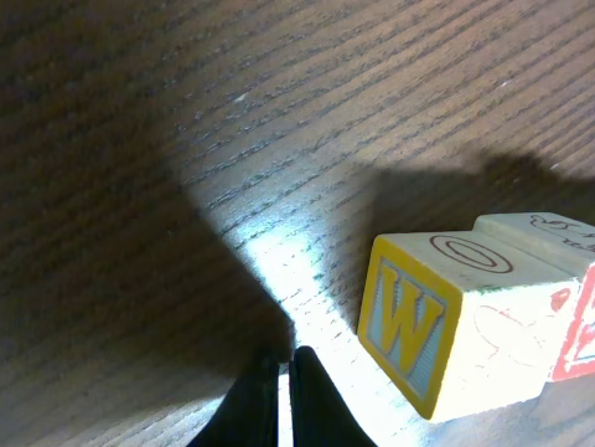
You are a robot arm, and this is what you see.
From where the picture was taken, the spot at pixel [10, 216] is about 0.065 m away.
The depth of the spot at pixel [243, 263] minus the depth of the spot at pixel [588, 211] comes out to -0.039 m.
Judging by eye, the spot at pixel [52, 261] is 0.070 m from the camera.
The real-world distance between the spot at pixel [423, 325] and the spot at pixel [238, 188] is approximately 0.045 m.
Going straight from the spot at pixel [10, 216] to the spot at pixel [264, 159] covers 0.045 m.
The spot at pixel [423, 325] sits 0.078 m from the camera.
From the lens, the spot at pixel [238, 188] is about 0.079 m away.
